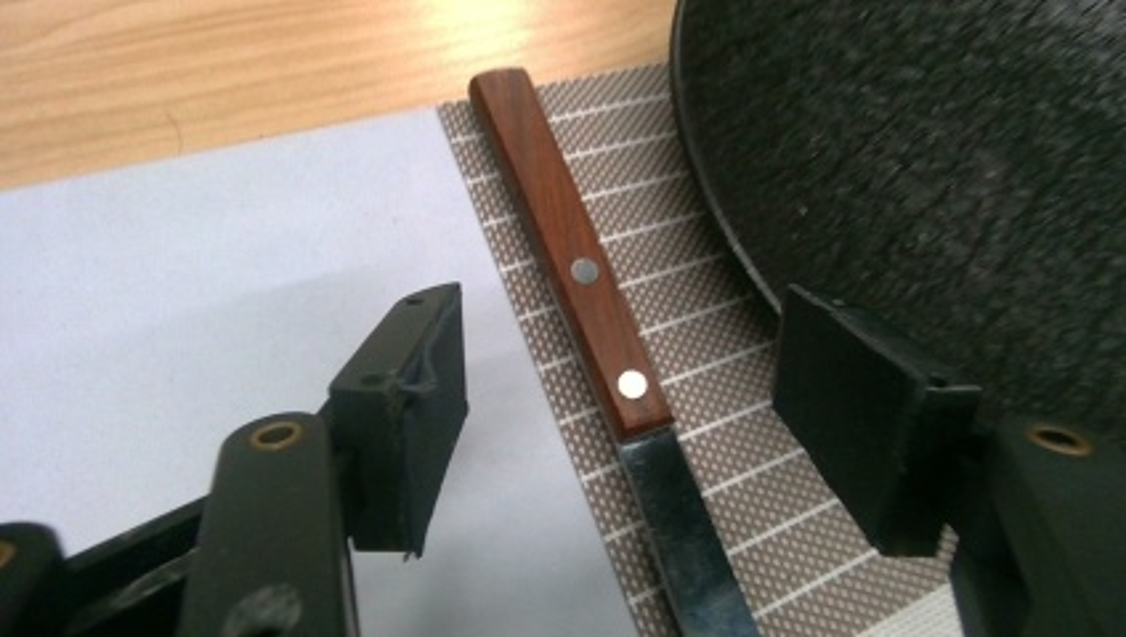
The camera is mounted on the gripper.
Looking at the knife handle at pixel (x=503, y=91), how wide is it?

1.4 cm

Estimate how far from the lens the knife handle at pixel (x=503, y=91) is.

14.5 cm

